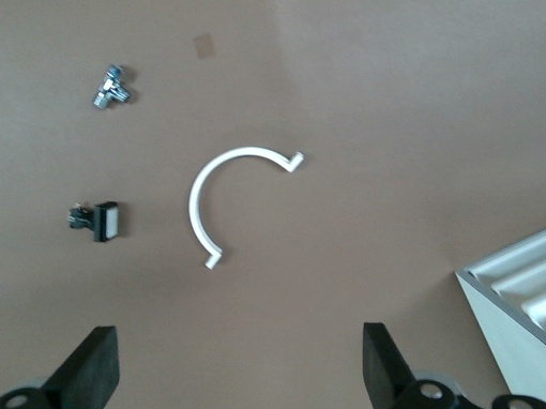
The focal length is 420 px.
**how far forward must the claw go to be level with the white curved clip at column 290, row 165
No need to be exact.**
0.39 m

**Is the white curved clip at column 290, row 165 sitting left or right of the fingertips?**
right

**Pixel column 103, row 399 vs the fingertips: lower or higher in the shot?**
lower

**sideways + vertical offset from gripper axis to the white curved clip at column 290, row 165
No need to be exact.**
right 0.04 m, up 0.04 m

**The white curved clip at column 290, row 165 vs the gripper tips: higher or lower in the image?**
higher

